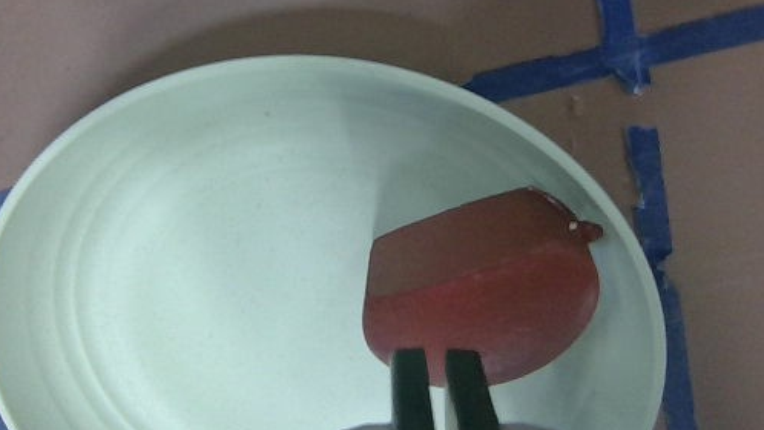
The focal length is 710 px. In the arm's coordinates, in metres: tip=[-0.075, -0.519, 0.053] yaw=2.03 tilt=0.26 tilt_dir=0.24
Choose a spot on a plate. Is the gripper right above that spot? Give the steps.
Plate: at (171, 295)
Where the gripper would land: (432, 348)
Gap right in the picture ≈ -0.081 m
Gap up in the picture ≈ -0.011 m (measured parallel to the ground, though from here the point appears above the landing spot)
Picture right, in the arm's axes = (cos(yaw), sin(yaw)) = (cos(2.03), sin(2.03)) = (-0.443, 0.896)
Picture up, in the arm's axes = (-sin(yaw), cos(yaw)) = (-0.896, -0.443)
Move = gap right × picture right + gap up × picture up = -0.081 × (-0.443, 0.896) + (-0.011) × (-0.896, -0.443) = (0.046, -0.068) m
Goal = tip + move = (-0.075, -0.519) + (0.046, -0.068) = (-0.029, -0.587) m
Length of the move = √(0.046² + (-0.068)²) = 0.082 m
Lined up (within 0.02 m)? 0.082 ≥ 0.02, so no
